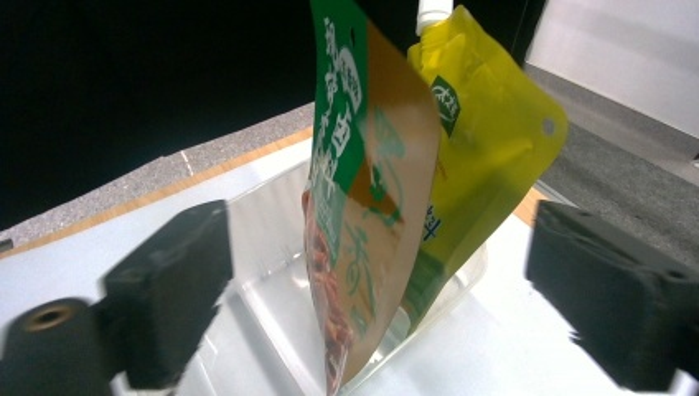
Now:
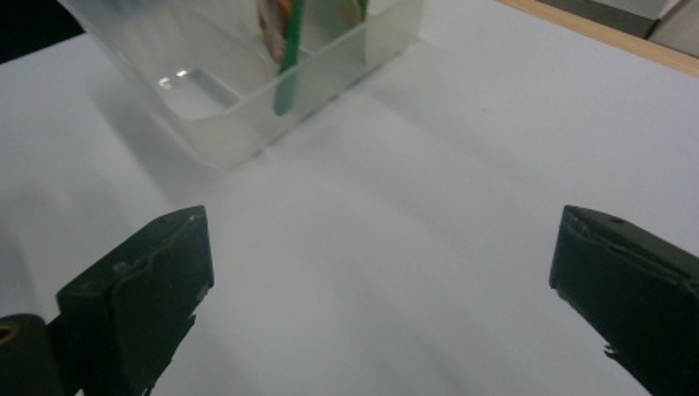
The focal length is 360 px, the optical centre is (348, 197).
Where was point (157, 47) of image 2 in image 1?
hidden
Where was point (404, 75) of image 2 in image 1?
[450, 348]
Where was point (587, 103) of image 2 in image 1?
out of view
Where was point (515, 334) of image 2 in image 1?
out of view
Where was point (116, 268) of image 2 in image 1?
on the gripper
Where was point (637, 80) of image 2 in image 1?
out of view
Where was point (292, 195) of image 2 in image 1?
out of view
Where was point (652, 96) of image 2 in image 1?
out of view
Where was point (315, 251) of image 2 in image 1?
out of view
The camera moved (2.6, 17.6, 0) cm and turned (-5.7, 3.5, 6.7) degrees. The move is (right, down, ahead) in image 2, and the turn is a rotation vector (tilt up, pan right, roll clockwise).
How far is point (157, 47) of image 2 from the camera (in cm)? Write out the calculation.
Same point in image 1: hidden, so can't triangulate
Depth: about 28.3 cm
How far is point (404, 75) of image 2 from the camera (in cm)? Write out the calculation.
Same point in image 1: (450, 348)
Lens distortion: small
With the camera's turn undone = (450, 348) rotated by (5.7, -3.5, -6.7) degrees = (438, 295)
Disparity in y = 295 - 75 = 220 px
Pixels from centre = 295 - 197 = 98 px
Depth = (focal length * move down - pixels from centre * move ahead) / disparity = (360 * 17.6 - 98 * 0) / 220 = (6336 - 0) / 220 = 6336 / 220 = 28.8 cm
